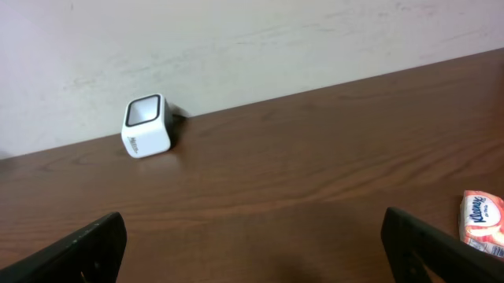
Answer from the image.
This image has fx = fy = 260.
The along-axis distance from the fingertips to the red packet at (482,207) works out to 11 cm.
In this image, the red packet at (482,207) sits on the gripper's right.
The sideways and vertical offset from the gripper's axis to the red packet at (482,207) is 21 cm to the right and 8 cm down.
